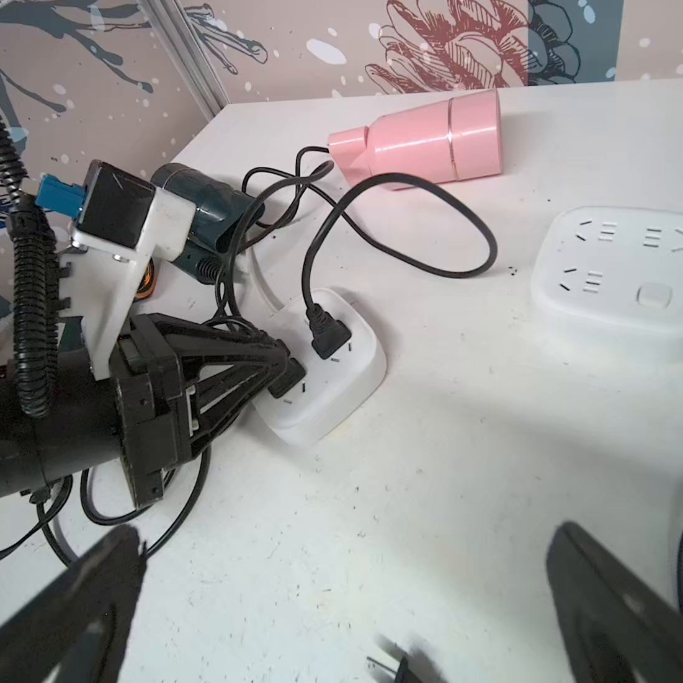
* **the black plug at <330, 332> sideways distance from gripper:** 0.013 meters left
* **approach-axis distance from the jaw tips to the black plug at <330, 332>:** 0.195 meters
